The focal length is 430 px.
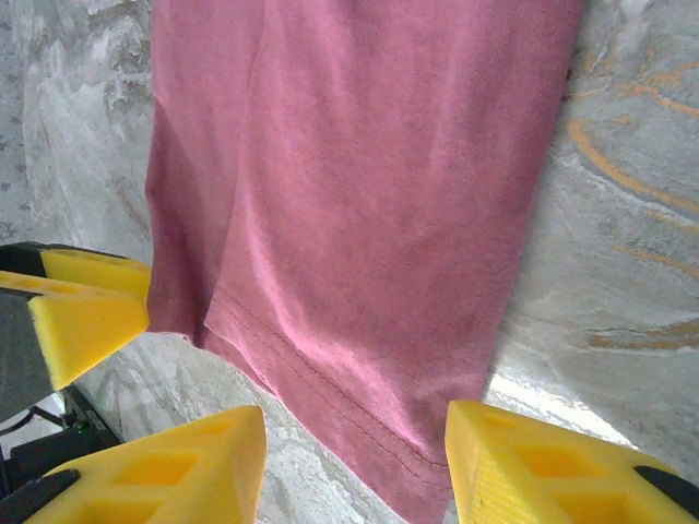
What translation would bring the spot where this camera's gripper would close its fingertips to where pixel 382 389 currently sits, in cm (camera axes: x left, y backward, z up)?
(-0.9, -3.6, -0.3)

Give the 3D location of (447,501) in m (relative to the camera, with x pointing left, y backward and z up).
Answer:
(-0.028, -0.123, -0.070)

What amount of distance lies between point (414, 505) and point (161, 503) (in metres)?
0.095

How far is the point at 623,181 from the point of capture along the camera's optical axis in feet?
0.296

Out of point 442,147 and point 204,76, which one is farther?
point 204,76

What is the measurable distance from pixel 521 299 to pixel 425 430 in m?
0.047

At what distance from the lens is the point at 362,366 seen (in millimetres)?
133

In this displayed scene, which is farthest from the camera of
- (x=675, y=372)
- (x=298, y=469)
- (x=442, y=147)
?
(x=298, y=469)

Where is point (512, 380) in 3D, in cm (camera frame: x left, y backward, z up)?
(-4.3, -11.2, -3.1)

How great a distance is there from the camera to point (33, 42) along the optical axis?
1.388ft

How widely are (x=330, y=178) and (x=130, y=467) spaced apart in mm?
99

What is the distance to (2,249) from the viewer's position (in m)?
0.202

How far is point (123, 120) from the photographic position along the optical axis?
28.2 cm

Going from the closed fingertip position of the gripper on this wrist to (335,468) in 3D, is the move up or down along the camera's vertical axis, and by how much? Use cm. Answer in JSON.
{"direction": "down", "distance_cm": 4.6}

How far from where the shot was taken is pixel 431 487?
0.410 ft

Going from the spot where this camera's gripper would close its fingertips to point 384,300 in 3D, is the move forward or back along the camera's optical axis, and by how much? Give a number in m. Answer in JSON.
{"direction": "forward", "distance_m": 0.037}

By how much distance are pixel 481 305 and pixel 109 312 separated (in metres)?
0.137

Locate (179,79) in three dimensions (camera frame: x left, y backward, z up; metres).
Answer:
(0.082, -0.203, 0.088)

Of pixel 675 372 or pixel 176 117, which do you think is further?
pixel 176 117

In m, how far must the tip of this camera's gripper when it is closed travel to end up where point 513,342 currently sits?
0.047

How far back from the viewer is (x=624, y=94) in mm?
88

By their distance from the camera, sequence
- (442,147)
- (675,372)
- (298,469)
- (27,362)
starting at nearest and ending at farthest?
(675,372) < (442,147) < (27,362) < (298,469)

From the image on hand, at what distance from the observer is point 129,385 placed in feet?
1.098

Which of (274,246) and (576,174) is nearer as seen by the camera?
(576,174)

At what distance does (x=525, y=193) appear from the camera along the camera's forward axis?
0.337 feet

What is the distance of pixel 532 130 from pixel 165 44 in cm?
18.5
